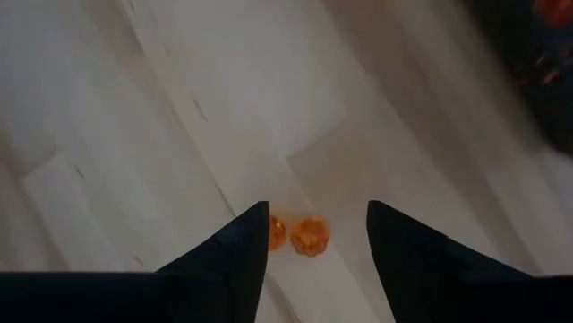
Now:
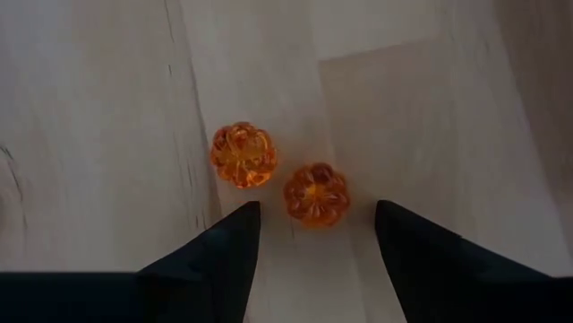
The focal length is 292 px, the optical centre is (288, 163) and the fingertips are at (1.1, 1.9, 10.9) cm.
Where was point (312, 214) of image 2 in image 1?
[311, 251]
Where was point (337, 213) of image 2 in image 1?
[325, 243]
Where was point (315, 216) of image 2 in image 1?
[313, 252]
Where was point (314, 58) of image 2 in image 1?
[282, 155]
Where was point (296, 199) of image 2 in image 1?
[298, 245]
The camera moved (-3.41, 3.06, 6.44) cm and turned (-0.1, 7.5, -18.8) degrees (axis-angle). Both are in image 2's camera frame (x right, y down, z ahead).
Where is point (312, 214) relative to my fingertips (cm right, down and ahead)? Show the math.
Match in image 1: (311, 251)
Lens distortion: small
Corrected for the turn = (311, 251) rotated by (0.1, -7.5, 18.8) degrees = (244, 247)
Shift in x = 244 − 312 = -68 px
Pixels from centre = 244 − 288 = -44 px
Depth = (focal length × move right − pixels from centre × move ahead) ÷ shift = (292 × (-3.41) − (-44) × 6.44) ÷ (-68) = (-995.72 − (-283.36)) ÷ (-68) = -712.36 ÷ (-68) = 10.5 cm
Right of the camera = (x − centre x) × depth ÷ focal length = (312 − 288) × 10.5 ÷ 292 = 0.9 cm
Down from the camera = (y − centre y) × depth ÷ focal length = (214 − 163) × 10.5 ÷ 292 = 1.8 cm
From the fingertips = (right, down, depth) − fingertips = (0.9, 1.8, 10.5) − (1.1, 1.9, 10.9) = (-0.2, -0.1, -0.4) cm
Would the fingertips close on that exact spot? yes
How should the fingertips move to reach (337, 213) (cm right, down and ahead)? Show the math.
Match in image 1: (325, 243)
Lens distortion: small
Corrected for the turn = (325, 243) rotated by (0.1, -7.5, 18.8) degrees = (260, 244)
Shift in x = 260 − 337 = -77 px
Pixels from centre = 260 − 288 = -28 px
Depth = (focal length × move right − pixels from centre × move ahead) ÷ shift = (292 × (-3.41) − (-28) × 6.44) ÷ (-77) = (-995.72 − (-180.32)) ÷ (-77) = -815.4 ÷ (-77) = 10.6 cm
Right of the camera = (x − centre x) × depth ÷ focal length = (337 − 288) × 10.6 ÷ 292 = 1.8 cm
Down from the camera = (y − centre y) × depth ÷ focal length = (213 − 163) × 10.6 ÷ 292 = 1.8 cm
From the fingertips = (right, down, depth) − fingertips = (1.8, 1.8, 10.6) − (1.1, 1.9, 10.9) = (0.7, -0.1, -0.3) cm
Would the fingertips close on that exact spot? yes
